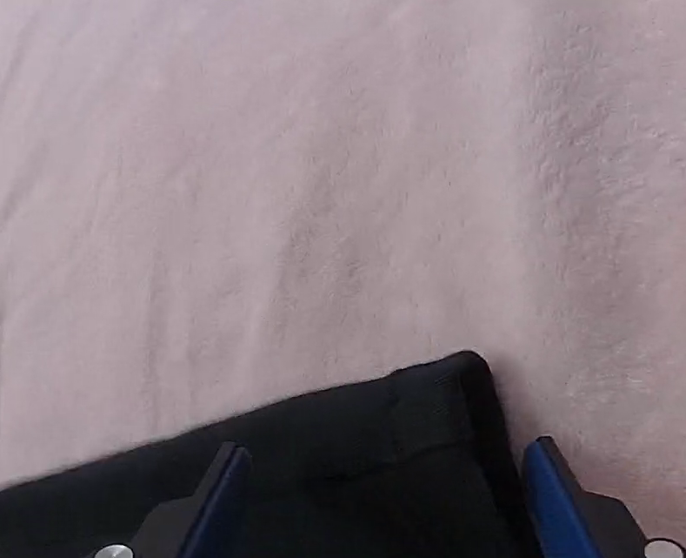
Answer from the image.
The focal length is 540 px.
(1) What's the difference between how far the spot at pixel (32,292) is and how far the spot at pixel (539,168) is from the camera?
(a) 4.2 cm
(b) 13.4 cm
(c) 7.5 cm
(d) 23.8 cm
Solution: (b) 13.4 cm
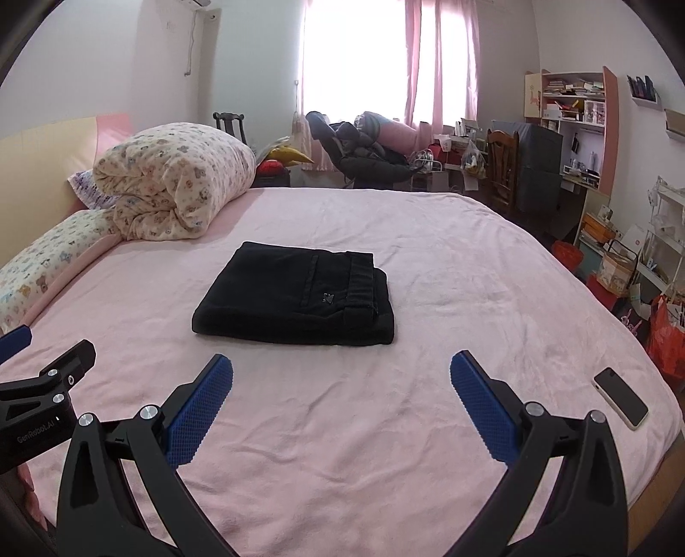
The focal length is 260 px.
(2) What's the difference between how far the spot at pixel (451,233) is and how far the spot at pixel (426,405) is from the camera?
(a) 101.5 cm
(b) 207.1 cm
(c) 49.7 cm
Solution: (c) 49.7 cm
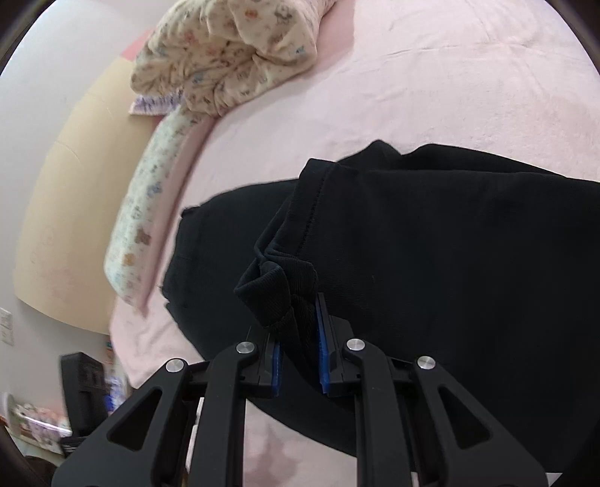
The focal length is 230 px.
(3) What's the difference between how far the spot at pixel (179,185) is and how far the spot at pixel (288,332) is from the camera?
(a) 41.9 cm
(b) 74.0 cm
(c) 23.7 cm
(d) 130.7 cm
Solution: (a) 41.9 cm
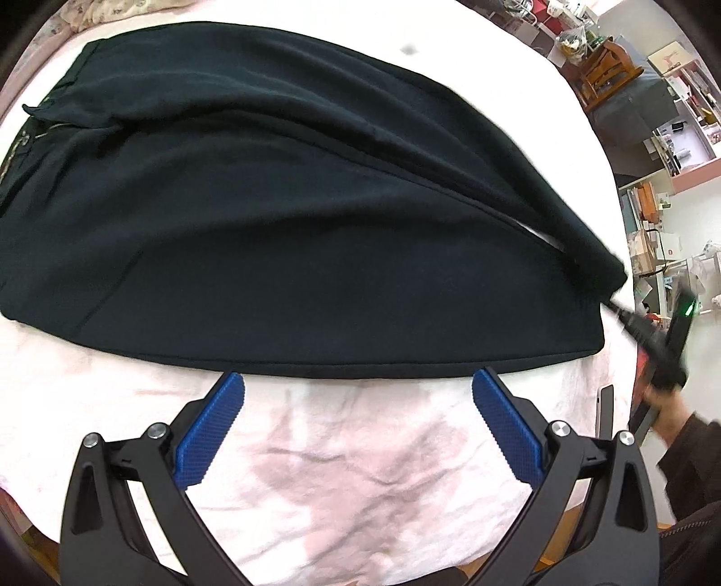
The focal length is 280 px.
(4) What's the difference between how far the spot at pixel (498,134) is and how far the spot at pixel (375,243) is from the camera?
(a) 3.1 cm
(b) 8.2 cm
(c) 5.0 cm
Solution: (c) 5.0 cm
